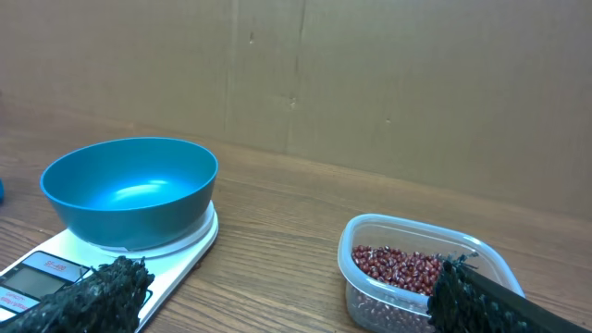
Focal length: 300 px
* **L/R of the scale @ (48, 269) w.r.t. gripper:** left
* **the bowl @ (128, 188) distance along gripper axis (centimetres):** 26.1
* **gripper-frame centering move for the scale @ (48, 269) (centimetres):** 23.7 to the left / 13.9 down
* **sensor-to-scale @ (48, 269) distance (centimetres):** 28.6
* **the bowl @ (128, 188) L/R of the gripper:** left
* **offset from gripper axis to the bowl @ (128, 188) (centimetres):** 21.3 to the left / 11.4 down
